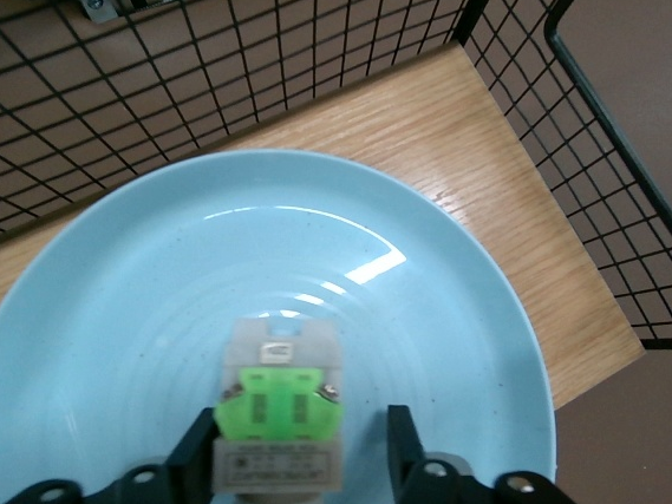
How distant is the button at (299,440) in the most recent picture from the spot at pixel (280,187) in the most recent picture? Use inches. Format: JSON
{"value_in": 3.4}
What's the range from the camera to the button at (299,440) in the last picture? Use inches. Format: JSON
{"value_in": 5.2}
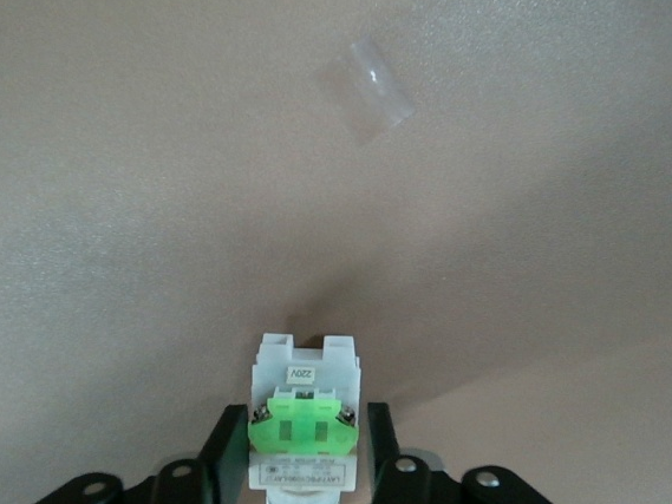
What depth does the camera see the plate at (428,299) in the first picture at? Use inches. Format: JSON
{"value_in": 6.5}
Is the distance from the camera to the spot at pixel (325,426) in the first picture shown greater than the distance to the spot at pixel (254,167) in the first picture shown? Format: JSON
{"value": false}
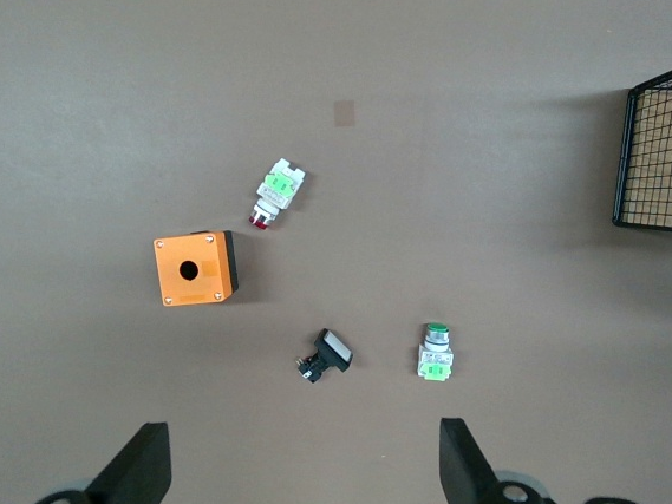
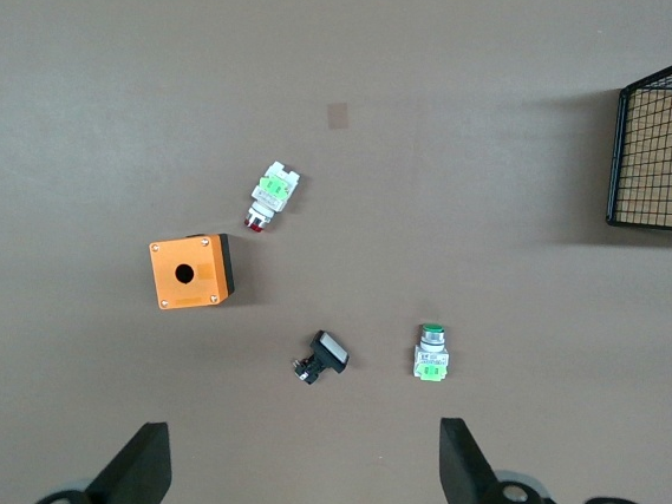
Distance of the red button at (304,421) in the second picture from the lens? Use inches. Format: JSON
{"value_in": 5.8}
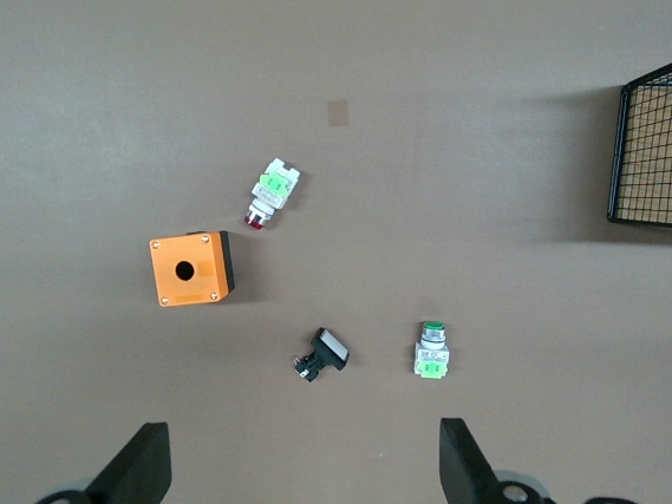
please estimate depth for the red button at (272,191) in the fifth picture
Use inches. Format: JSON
{"value_in": 21.0}
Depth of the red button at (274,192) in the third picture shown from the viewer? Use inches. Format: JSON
{"value_in": 20.9}
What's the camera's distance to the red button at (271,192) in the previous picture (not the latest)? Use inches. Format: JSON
{"value_in": 21.0}
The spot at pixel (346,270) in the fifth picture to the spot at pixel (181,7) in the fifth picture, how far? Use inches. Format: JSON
{"value_in": 14.5}
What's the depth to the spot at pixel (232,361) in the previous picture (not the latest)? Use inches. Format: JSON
{"value_in": 23.2}
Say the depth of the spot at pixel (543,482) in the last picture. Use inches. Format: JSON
{"value_in": 23.1}
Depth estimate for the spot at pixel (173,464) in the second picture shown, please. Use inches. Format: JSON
{"value_in": 4.6}
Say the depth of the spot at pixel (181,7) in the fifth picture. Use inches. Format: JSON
{"value_in": 21.1}
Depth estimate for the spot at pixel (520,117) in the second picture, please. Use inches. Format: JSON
{"value_in": 6.1}
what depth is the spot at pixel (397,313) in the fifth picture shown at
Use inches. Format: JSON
{"value_in": 22.4}
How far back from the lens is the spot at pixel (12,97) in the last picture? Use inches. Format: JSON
{"value_in": 22.1}
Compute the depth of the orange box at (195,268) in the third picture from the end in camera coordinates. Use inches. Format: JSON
{"value_in": 20.8}
